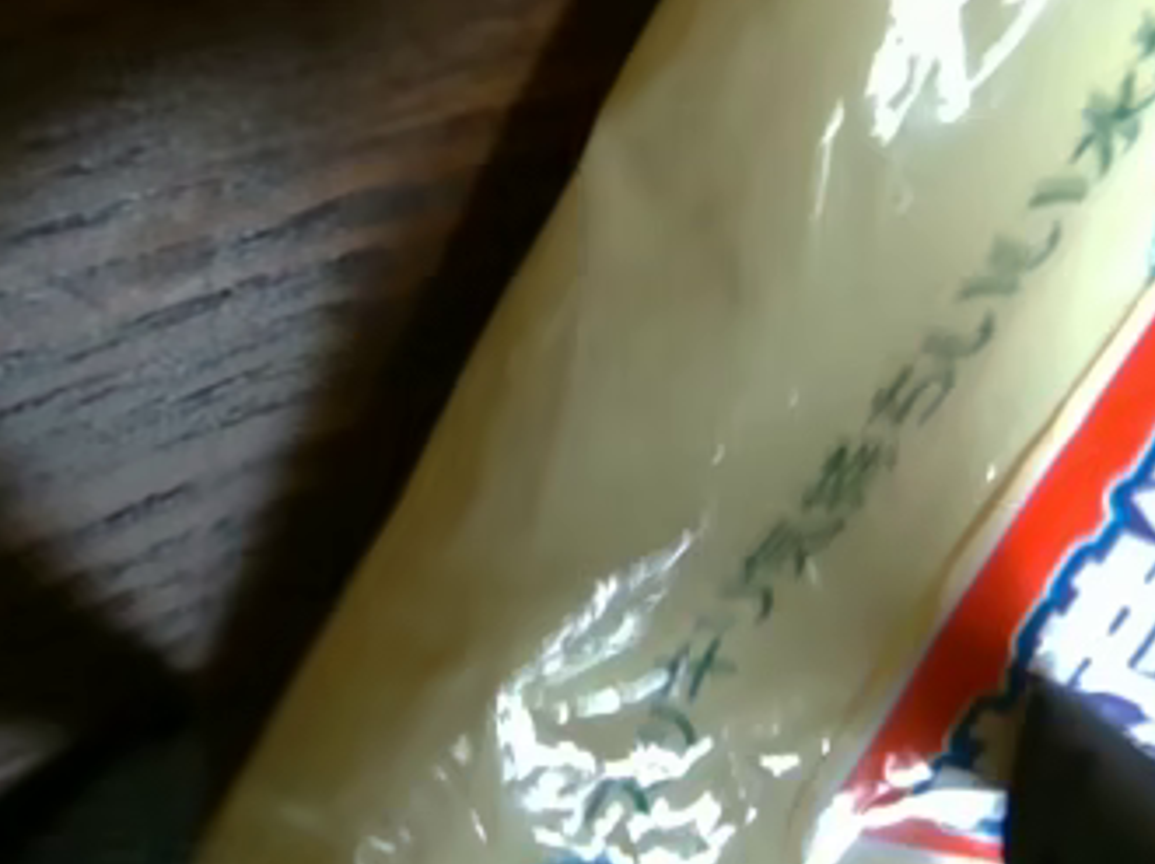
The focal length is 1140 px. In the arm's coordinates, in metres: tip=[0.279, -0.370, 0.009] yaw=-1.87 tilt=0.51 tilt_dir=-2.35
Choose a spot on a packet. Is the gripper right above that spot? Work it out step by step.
Packet: pixel (789, 348)
Spot straight below the gripper: (569, 750)
Gap right in the picture ≈ 0.017 m
Gap up in the picture ≈ 0.038 m
Picture right, in the arm's axes = (cos(yaw), sin(yaw)) = (cos(-1.87), sin(-1.87)) = (-0.295, -0.956)
Picture up, in the arm's axes = (-sin(yaw), cos(yaw)) = (0.956, -0.295)
Move = gap right × picture right + gap up × picture up = 0.017 × (-0.295, -0.956) + 0.038 × (0.956, -0.295) = (0.031, -0.027) m
Target = tip + move = (0.279, -0.370) + (0.031, -0.027) = (0.310, -0.397) m
Distance to move = √(0.031² + (-0.027)²) = 0.041 m
Lined up (within 0.02 m)? 0.041 ≥ 0.02, so no
